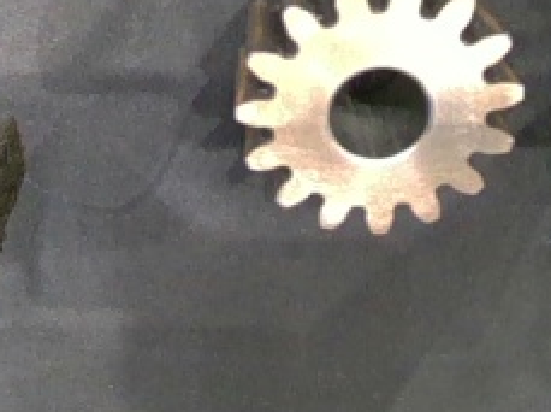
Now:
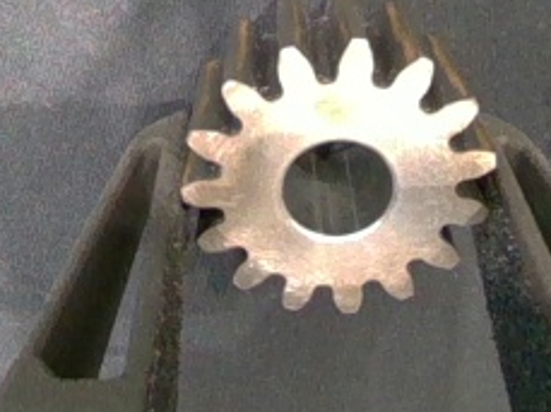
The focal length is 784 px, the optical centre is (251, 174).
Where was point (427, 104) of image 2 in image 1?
[466, 37]
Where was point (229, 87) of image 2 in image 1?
[290, 13]
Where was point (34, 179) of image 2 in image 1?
[89, 106]
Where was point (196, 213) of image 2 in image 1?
[248, 132]
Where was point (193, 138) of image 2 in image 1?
[253, 60]
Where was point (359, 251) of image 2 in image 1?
[393, 174]
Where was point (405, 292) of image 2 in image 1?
[431, 216]
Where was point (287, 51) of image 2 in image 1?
out of view
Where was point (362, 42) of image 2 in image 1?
out of view
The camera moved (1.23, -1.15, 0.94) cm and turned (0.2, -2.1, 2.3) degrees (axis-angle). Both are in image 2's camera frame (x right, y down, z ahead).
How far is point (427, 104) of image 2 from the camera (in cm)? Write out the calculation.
Same point in image 1: (466, 37)
Lens distortion: small
Without the rotation = (466, 37) rotated by (-0.2, 2.1, -2.3) degrees = (491, 29)
Parallax in y = 29 - 104 = -75 px
Pixels from centre = 29 - 174 = -145 px
Depth = (focal length · move down - pixels from centre · move ahead) / parallax = (784 · (-1.15) - (-145) · 0.94) / (-75) = (-901.6 - (-136.3)) / (-75) = -765.3 / (-75) = 10.2 cm
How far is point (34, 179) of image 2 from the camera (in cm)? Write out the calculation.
Same point in image 1: (89, 106)
Lens distortion: small
Without the rotation = (89, 106) rotated by (-0.2, 2.1, -2.3) degrees = (116, 115)
Parallax in x = 116 - 34 = 82 px
Pixels from centre = 116 - 251 = -135 px
Depth = (focal length · move right - pixels from centre · move ahead) / parallax = (784 · 1.23 - (-135) · 0.94) / 82 = (964.32 - (-126.9)) / 82 = 1091.22 / 82 = 13.3 cm
